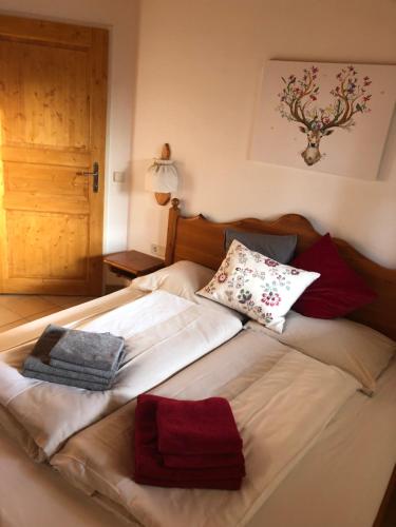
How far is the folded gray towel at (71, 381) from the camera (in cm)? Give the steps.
Edge pixels: (22, 373), (108, 388)
Actual size ≈ 31.9 cm
Size in the image = √((108 - 22)² + (388 - 373)²) = 87 px
Focal length ≈ 430 px
Depth = focal length × actual size / size in the image = 430 × 31.9 / 87 = 157.7 cm
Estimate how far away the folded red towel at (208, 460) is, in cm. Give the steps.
Edge pixels: (161, 462), (244, 461)
Actual size ≈ 24.0 cm
Size in the image = √((244 - 161)² + (462 - 461)²) = 83 px
Depth = focal length × actual size / size in the image = 430 × 24.0 / 83 = 124.3 cm
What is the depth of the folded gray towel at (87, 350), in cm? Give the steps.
Edge pixels: (55, 344), (124, 354)
Actual size ≈ 27.2 cm
Size in the image = √((124 - 55)² + (354 - 344)²) = 70 px
Depth = focal length × actual size / size in the image = 430 × 27.2 / 70 = 167.1 cm
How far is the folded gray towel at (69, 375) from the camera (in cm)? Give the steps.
Edge pixels: (23, 363), (113, 382)
Actual size ≈ 33.9 cm
Size in the image = √((113 - 23)² + (382 - 363)²) = 92 px
Depth = focal length × actual size / size in the image = 430 × 33.9 / 92 = 158.4 cm
